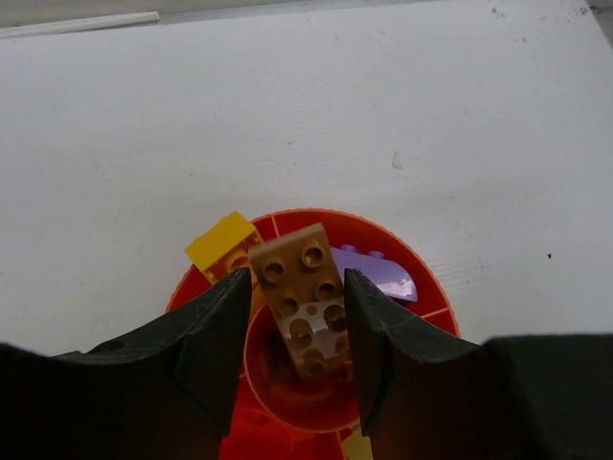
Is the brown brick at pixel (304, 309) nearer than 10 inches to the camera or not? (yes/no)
Yes.
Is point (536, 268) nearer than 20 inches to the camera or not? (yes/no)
Yes.
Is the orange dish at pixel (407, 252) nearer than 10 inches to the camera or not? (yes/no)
Yes.
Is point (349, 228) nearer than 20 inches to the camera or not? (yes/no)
Yes.
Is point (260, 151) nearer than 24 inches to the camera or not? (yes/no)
Yes.
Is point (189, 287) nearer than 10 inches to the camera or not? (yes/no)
Yes.
